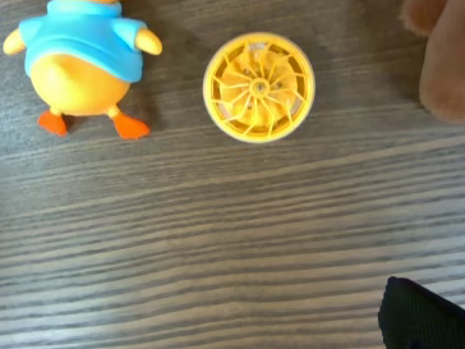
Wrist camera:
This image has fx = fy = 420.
The approach-axis offset between the TCP and the yellow disc is 11.3 centimeters.
The approach-axis offset between the TCP and the duck is 11.3 centimeters.
Compared with the jaws, the duck is off to the left.
Lining up the fingers on the yellow disc means moving them 3.7 centimeters to the right and 1.8 centimeters up.
In the gripper's frame, the duck sits relative to its pointing line, up or down, at 3.5 centimeters up.
